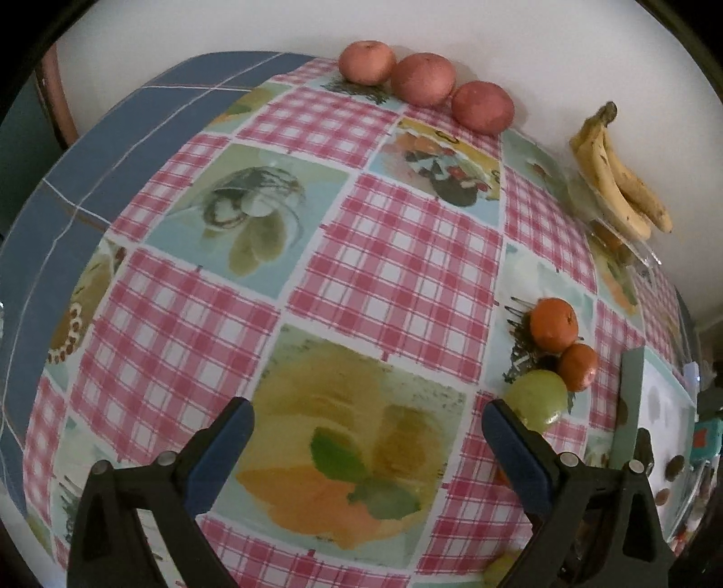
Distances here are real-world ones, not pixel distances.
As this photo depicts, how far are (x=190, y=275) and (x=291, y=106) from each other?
0.653ft

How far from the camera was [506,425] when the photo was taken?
84 millimetres

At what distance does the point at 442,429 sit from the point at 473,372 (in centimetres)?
4.0

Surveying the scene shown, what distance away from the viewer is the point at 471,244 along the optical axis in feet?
0.615

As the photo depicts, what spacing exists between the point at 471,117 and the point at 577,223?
172 mm

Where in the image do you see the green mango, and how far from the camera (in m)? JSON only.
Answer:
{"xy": [538, 398], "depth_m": 0.126}

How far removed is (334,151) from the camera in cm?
19.3

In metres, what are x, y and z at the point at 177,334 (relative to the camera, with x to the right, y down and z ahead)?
(-0.106, 0.009, 0.130)

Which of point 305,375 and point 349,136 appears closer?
point 305,375

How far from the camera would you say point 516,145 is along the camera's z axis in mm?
274

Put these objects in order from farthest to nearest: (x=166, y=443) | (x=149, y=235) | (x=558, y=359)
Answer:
1. (x=558, y=359)
2. (x=149, y=235)
3. (x=166, y=443)

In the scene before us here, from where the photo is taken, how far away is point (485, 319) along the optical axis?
0.560 ft

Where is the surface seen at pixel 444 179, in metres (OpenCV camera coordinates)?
(0.065, -0.115, 0.204)

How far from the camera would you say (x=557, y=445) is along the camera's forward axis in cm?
15.1

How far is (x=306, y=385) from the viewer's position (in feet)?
0.448

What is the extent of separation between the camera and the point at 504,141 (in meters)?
0.270

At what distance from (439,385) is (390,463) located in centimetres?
5.2

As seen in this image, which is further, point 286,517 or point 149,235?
point 149,235
